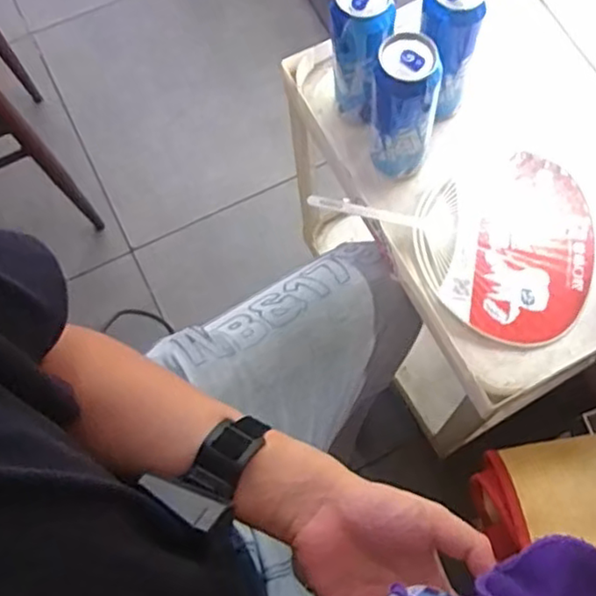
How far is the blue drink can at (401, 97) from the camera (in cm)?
67.3
